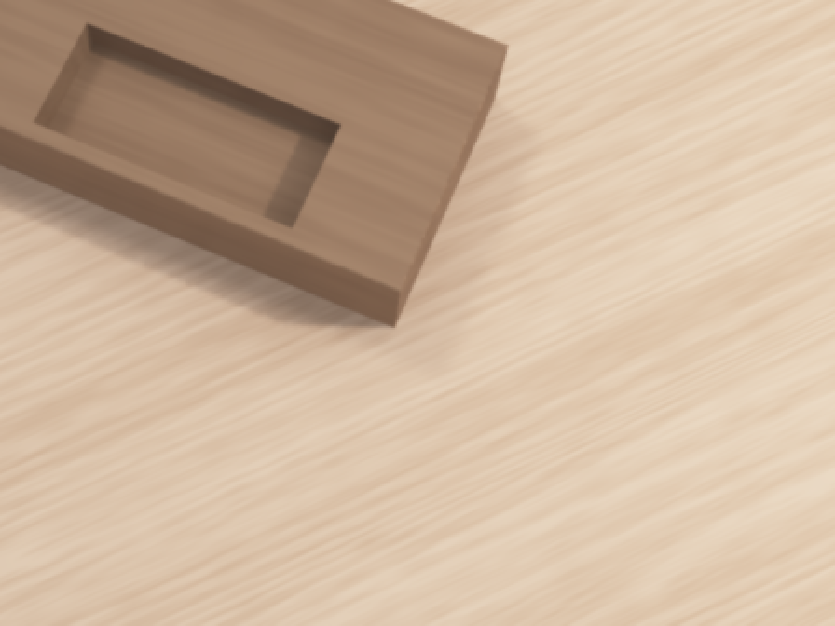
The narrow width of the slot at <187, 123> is 36 millimetres.
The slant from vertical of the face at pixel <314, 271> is 0 degrees.
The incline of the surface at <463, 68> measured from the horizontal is 0 degrees.
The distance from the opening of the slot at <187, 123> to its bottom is 13 millimetres.
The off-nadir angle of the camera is 17 degrees.
